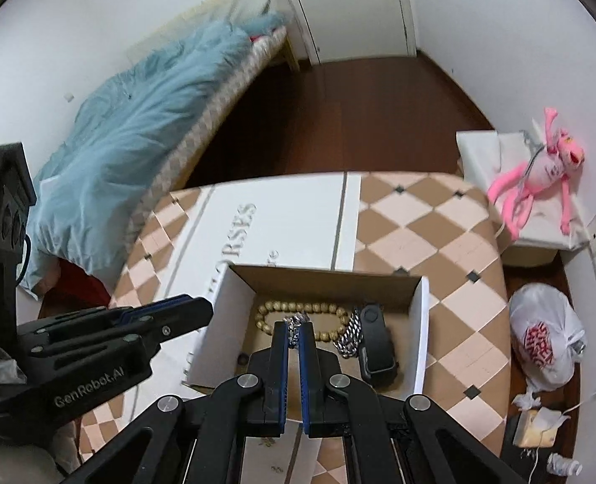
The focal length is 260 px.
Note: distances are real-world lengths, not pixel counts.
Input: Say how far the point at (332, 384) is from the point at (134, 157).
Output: 58.0 cm
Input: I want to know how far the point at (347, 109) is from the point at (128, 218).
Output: 126.1 cm
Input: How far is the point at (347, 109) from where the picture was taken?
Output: 130.1 cm
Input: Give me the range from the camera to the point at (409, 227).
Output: 28.8 cm
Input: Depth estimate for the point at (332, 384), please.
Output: 7.5 cm
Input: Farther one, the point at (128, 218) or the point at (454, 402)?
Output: the point at (128, 218)
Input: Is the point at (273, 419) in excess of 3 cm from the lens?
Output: yep
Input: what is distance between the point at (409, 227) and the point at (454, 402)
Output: 20.0 cm
